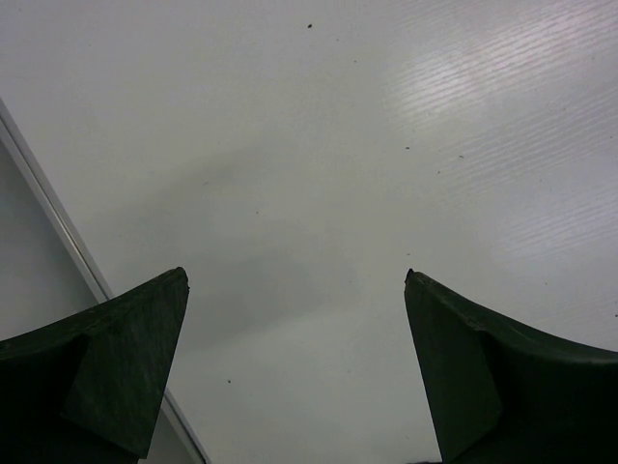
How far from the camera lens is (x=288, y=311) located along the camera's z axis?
329 millimetres

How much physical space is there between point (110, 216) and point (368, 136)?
0.737 feet

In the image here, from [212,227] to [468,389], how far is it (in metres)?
0.258

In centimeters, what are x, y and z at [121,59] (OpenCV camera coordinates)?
(-14.7, -13.2, 28.7)

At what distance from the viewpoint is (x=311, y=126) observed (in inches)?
11.33

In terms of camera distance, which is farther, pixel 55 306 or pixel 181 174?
pixel 55 306

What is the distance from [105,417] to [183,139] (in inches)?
9.63

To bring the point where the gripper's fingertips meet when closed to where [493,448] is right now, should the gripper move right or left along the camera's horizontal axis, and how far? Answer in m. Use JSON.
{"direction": "right", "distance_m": 0.045}

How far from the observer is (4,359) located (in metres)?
0.063

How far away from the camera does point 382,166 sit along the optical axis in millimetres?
291

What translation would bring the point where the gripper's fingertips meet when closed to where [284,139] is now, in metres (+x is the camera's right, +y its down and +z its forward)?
(-0.015, -0.090, 0.143)

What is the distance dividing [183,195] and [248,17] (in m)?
0.144

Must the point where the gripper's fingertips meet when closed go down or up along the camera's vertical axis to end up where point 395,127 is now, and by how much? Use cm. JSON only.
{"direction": "up", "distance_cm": 9.7}

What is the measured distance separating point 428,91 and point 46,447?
0.283m

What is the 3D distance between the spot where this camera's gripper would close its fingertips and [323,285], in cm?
17.4

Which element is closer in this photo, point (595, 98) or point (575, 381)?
point (575, 381)

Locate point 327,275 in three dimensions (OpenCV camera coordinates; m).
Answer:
(0.013, 0.036, 0.318)

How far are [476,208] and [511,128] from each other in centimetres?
6.3

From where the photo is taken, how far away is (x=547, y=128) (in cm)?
27.5

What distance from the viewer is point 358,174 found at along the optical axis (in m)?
0.294

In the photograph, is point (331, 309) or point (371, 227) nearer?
point (371, 227)

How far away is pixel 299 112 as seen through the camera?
28.6 cm

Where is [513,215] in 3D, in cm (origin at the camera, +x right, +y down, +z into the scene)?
(15.6, -1.4, 29.3)

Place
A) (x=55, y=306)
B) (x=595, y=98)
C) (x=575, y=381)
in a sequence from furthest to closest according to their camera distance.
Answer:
(x=55, y=306) → (x=595, y=98) → (x=575, y=381)

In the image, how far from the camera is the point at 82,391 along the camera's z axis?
0.265 ft

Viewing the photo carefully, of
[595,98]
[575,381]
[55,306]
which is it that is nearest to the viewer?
[575,381]

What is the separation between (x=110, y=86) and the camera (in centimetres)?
29.2
